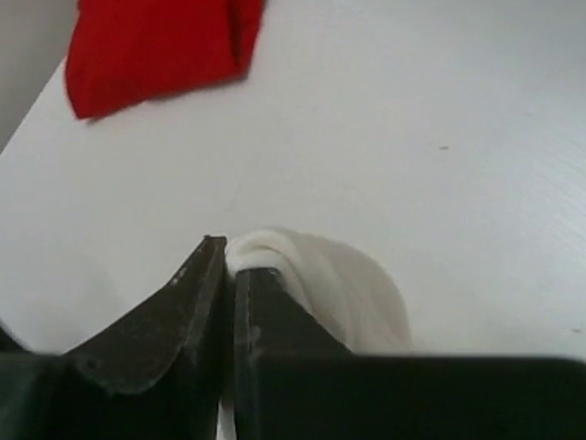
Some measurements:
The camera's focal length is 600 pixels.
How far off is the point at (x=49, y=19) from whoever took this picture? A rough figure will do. It's about 73 centimetres away.
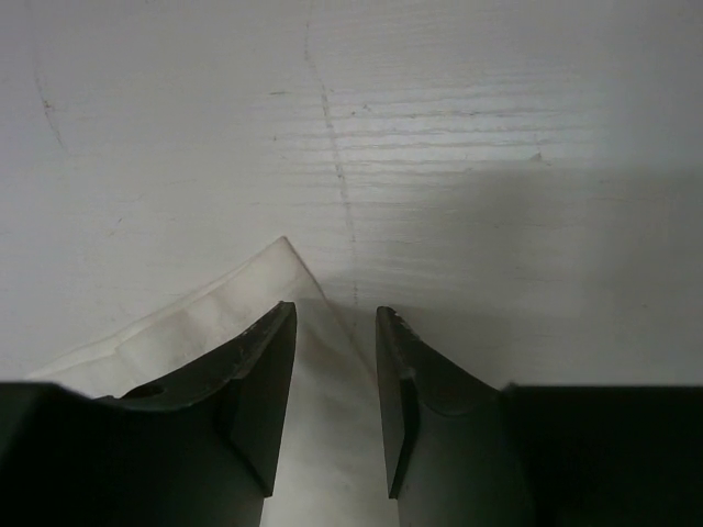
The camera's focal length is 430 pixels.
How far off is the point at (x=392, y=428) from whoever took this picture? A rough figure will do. It's about 10 centimetres away.
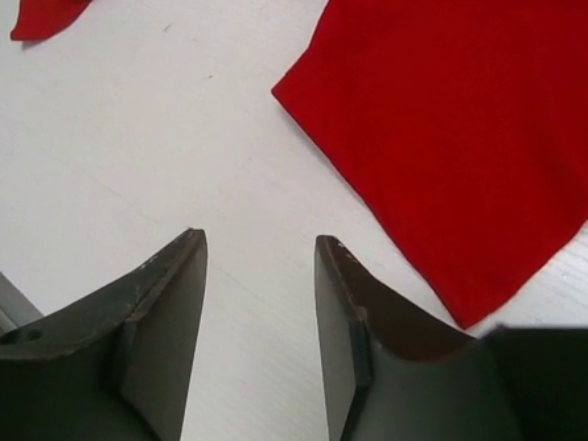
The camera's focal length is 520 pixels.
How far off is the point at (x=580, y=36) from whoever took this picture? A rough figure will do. It's about 23 centimetres away.
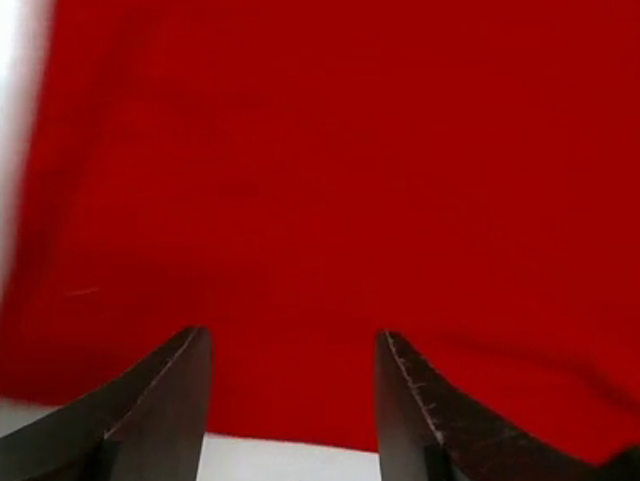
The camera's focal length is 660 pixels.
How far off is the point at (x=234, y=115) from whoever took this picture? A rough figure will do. It's about 22 centimetres away.
